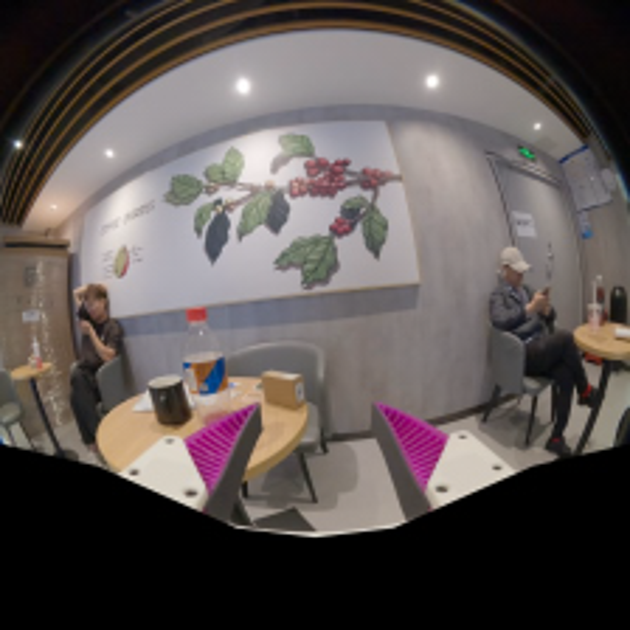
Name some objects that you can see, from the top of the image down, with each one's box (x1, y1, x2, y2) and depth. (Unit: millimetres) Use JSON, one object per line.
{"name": "coffee plant wall picture", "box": [82, 121, 419, 315], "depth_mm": 1406}
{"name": "beige baseball cap", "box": [501, 248, 532, 273], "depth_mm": 1272}
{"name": "plastic bottle with red cap", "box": [183, 307, 231, 422], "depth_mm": 308}
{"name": "gray chair", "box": [481, 323, 557, 444], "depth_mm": 1131}
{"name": "gray chair", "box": [225, 340, 326, 503], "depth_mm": 1271}
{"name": "brown cardboard box", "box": [262, 371, 307, 408], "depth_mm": 549}
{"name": "black cup", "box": [149, 374, 191, 425], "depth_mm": 433}
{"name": "round wooden table", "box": [96, 377, 307, 481], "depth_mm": 358}
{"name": "white napkin", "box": [132, 385, 194, 411], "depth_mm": 531}

